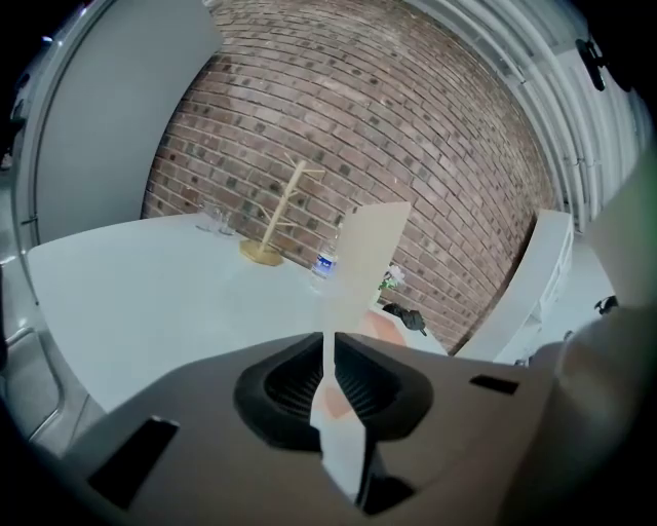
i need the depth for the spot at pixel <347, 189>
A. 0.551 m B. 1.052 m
A. 0.551 m
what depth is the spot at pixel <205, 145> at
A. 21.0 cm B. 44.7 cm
B. 44.7 cm
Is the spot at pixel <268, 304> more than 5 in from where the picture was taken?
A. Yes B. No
A. Yes
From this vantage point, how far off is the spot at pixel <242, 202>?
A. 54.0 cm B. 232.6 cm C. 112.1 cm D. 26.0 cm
A. 54.0 cm
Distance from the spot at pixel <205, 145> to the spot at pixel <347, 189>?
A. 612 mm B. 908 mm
A. 612 mm
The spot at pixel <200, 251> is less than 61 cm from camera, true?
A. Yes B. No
A. Yes
